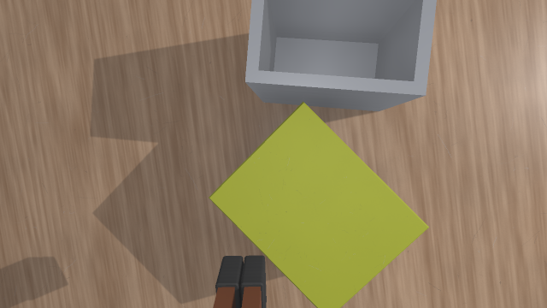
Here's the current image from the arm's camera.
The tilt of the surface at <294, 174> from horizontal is 0°.
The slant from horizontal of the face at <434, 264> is 0°.
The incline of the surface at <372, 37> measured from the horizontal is 90°.
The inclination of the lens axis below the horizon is 85°.
